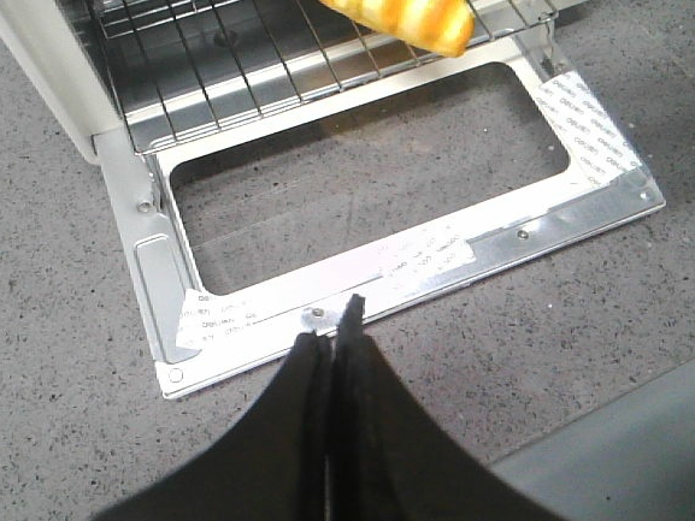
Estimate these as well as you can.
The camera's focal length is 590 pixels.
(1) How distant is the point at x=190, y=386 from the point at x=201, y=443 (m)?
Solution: 0.039
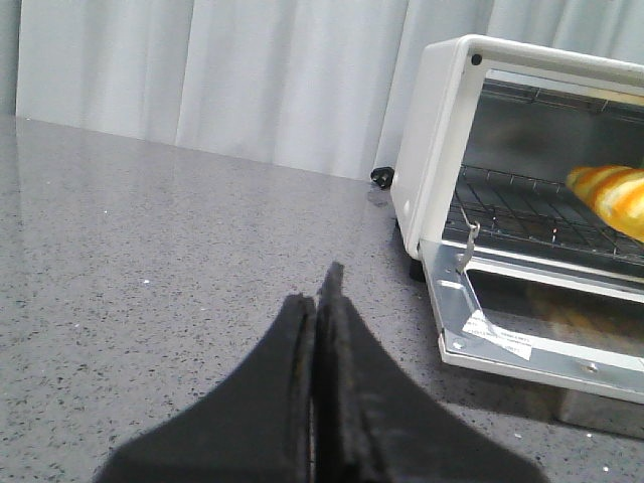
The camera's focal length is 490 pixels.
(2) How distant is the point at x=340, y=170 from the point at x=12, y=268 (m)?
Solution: 0.527
